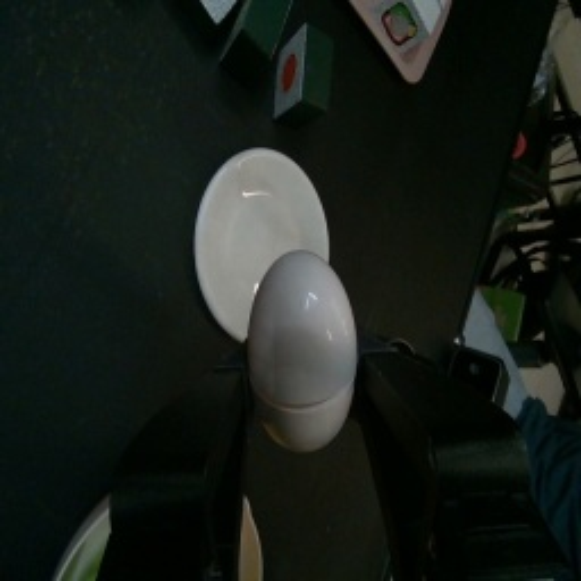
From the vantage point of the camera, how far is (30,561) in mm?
181

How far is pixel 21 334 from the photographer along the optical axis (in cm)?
17.4

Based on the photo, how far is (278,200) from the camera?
0.23 m

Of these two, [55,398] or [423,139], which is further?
[423,139]

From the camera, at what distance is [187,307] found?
212 mm

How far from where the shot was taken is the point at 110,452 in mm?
196

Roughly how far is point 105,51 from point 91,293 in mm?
97

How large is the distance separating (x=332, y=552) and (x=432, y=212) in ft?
0.74

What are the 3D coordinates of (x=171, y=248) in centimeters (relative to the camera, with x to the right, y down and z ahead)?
(-7.0, -1.9, 20.7)

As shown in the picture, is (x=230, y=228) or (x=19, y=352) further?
(x=230, y=228)

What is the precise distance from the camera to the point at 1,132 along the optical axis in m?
0.17

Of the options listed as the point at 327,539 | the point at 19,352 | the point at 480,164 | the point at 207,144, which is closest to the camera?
the point at 19,352

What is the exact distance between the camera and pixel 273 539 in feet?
0.82

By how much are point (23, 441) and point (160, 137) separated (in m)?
0.14

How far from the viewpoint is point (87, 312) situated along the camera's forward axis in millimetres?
187

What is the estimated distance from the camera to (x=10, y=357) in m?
0.17

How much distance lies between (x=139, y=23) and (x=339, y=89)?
13.5 centimetres

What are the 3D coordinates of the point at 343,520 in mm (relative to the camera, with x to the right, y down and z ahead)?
(41, 134, 278)

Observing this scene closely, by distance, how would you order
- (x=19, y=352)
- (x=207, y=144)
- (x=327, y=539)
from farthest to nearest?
(x=327, y=539) > (x=207, y=144) > (x=19, y=352)

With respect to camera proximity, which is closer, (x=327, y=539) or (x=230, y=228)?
(x=230, y=228)

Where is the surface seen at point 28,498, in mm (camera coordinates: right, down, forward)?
(-134, 78, 179)

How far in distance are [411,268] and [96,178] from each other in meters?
0.24

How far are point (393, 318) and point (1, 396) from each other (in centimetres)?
25.7
